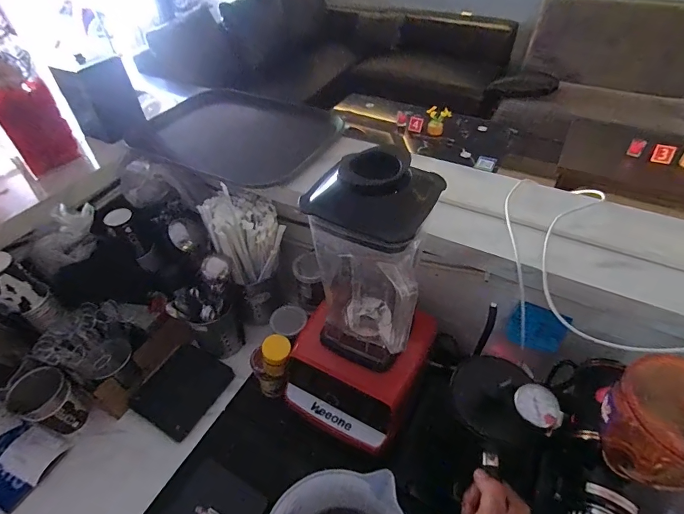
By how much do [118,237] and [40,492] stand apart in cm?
42.5

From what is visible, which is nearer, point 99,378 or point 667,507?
point 667,507

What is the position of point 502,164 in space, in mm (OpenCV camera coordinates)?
(902, -515, 2175)

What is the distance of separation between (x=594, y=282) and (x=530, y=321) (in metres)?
0.110

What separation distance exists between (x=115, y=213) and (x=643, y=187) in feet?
6.969

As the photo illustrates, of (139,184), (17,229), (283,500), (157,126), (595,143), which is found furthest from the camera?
(595,143)

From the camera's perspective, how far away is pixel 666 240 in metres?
0.537

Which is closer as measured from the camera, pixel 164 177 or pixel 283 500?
pixel 283 500

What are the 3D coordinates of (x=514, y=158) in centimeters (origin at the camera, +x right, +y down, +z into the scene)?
(95.5, -54.4, 214.8)

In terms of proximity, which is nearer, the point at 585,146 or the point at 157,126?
the point at 157,126

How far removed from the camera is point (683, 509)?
1.558 feet

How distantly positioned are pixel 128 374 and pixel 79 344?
96mm

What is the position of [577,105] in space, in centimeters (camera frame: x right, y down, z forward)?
(137.9, -88.5, 227.6)

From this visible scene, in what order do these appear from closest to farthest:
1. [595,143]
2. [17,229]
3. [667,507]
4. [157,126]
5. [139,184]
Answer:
[667,507]
[17,229]
[139,184]
[157,126]
[595,143]

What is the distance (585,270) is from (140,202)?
764 millimetres

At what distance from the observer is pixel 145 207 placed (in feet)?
2.462

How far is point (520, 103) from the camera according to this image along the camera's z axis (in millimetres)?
2336

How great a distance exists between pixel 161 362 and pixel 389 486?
505 mm

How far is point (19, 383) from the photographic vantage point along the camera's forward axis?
2.007ft

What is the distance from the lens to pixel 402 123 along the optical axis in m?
2.114

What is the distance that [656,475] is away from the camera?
1.208 ft

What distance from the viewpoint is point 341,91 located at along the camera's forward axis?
8.425ft

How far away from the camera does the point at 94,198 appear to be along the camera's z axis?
2.382 feet
